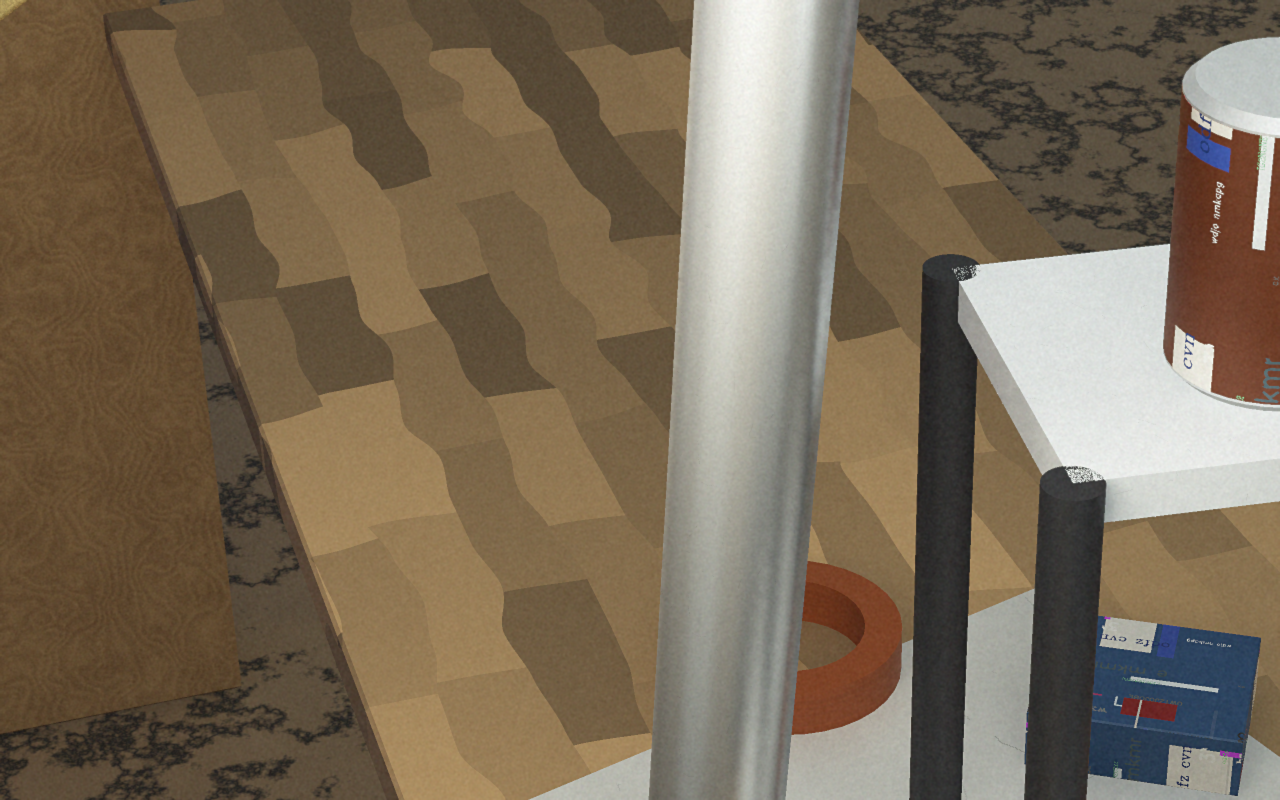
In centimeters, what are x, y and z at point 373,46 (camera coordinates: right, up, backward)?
(-18.8, 25.0, -207.9)

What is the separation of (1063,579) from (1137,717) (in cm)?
37.6

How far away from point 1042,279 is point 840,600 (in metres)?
0.382

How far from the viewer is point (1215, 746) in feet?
4.347

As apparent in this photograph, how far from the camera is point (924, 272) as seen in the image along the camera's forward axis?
3.612ft

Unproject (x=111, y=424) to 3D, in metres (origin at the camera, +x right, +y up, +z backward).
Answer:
(-0.431, -0.020, -2.403)

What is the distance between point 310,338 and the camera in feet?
5.652

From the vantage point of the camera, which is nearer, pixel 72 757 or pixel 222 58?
pixel 222 58

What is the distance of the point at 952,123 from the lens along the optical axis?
3502 millimetres

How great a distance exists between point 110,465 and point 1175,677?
49.69 inches

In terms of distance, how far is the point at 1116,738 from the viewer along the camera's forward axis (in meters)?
1.338

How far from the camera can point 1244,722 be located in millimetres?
1332

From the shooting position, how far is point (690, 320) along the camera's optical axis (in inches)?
35.11

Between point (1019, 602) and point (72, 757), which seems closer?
point (1019, 602)

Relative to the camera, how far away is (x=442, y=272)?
1788 mm

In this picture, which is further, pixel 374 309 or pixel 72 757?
pixel 72 757

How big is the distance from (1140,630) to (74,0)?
1132mm

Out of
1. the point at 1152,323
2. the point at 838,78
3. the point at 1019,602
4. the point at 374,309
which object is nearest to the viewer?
the point at 838,78

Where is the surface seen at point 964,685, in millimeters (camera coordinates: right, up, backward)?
(132, -116, -1198)

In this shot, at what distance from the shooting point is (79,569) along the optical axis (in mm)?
2461

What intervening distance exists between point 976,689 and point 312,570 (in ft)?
1.151

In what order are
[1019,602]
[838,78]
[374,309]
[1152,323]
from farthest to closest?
[374,309]
[1019,602]
[1152,323]
[838,78]

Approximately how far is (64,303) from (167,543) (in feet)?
0.812
